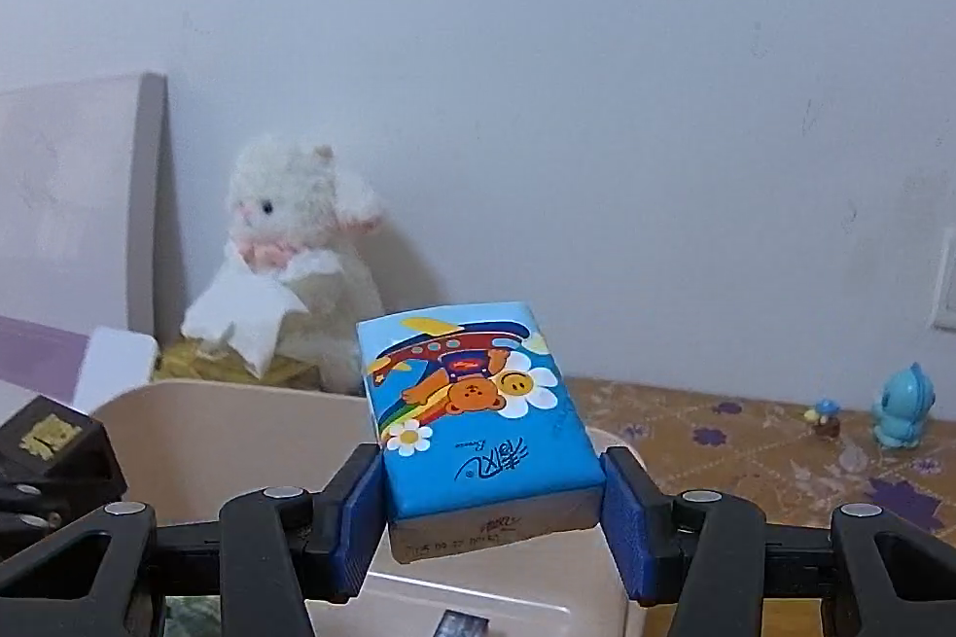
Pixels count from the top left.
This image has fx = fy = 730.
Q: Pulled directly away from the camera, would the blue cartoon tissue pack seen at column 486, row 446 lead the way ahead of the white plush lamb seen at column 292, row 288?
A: No
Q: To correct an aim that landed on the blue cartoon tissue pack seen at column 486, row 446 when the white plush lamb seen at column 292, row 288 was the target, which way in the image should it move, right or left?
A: Left
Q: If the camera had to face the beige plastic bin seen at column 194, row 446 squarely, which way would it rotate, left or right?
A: Left
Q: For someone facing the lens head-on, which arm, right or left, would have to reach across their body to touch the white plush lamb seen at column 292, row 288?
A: Left
